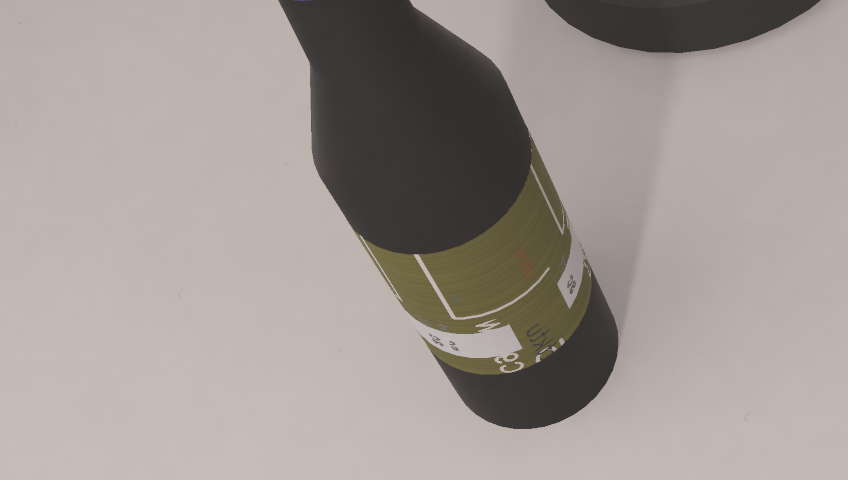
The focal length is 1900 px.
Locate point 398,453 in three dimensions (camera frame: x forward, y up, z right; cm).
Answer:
(64.8, -7.3, -0.9)

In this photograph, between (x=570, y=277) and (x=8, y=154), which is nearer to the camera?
(x=570, y=277)

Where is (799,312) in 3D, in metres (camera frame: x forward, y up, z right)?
(0.629, -0.024, 0.125)

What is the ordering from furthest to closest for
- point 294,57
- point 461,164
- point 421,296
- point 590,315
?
point 294,57 > point 590,315 > point 421,296 > point 461,164

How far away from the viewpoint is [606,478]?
619 millimetres

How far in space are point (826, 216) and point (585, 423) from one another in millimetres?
109

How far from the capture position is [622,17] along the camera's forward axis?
68.8 centimetres

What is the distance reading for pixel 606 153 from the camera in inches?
27.06

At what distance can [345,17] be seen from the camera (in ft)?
1.578

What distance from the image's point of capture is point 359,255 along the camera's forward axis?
2.288ft

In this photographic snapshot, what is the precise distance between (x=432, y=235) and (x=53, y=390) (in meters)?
0.229

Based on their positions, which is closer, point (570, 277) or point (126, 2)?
point (570, 277)

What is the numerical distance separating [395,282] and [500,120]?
0.070 metres

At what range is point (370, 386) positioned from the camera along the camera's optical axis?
0.666m

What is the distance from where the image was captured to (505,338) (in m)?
0.587

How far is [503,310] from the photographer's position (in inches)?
22.63

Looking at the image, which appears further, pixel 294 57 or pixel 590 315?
pixel 294 57

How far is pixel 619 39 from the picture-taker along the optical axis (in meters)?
0.701

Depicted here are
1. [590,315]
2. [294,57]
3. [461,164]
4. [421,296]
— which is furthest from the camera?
[294,57]

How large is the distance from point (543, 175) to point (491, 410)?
10.2 centimetres

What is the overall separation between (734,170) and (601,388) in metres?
0.094

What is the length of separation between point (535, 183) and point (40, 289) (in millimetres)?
259

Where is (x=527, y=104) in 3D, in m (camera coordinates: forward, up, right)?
(0.710, 0.051, 0.039)
